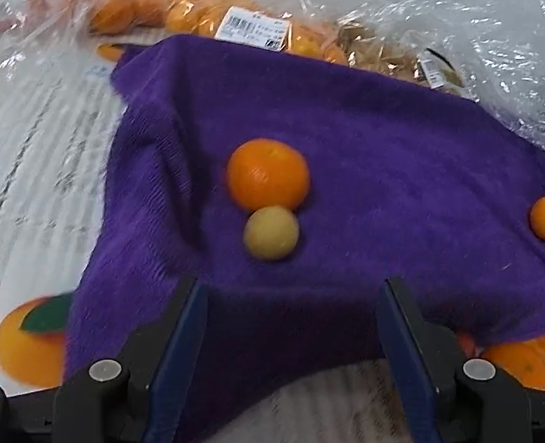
Q1. What's the distance to the surface at (x=538, y=436) from the camera position?
A1. 64 mm

Q2. What's the distance to the surface at (x=124, y=249) from the camera position?
A2. 144 mm

Q3. What's the distance to the surface at (x=261, y=329) from the camera position?
A3. 138 mm

